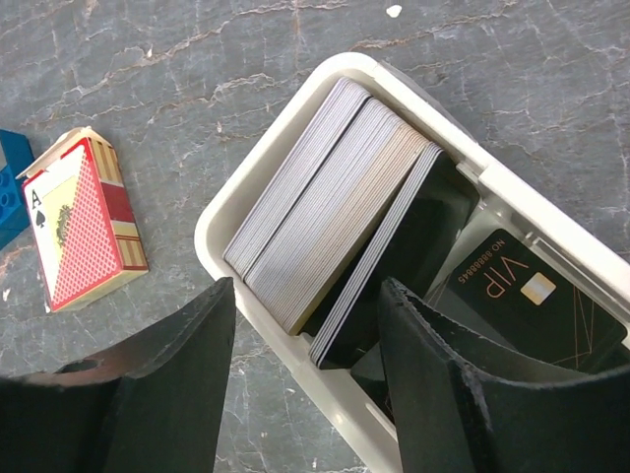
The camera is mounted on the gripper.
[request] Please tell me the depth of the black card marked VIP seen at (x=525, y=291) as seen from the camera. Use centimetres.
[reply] approximately 16.3 cm
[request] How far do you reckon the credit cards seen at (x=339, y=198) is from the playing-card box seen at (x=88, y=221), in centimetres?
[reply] approximately 17.8 cm
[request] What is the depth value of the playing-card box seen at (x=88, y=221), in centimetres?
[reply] approximately 25.3 cm
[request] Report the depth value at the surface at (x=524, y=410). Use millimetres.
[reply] approximately 51 mm
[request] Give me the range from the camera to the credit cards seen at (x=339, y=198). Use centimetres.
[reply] approximately 15.0 cm
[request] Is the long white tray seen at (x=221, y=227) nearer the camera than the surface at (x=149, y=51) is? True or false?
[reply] true
